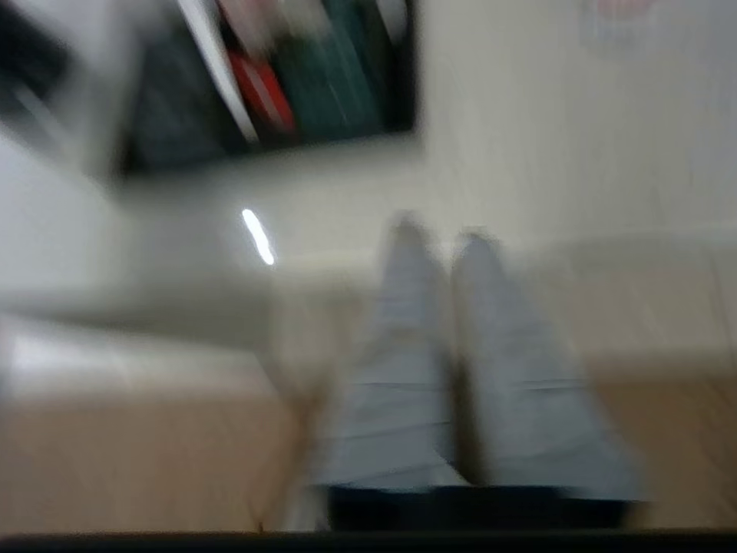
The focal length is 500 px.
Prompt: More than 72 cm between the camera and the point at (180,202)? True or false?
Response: false

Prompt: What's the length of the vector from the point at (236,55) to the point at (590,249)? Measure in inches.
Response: approx. 13.2 in

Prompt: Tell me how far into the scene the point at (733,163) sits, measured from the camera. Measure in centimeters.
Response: approx. 33.4 cm

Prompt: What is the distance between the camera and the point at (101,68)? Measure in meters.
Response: approx. 0.567 m

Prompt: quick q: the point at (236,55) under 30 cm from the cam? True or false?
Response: false

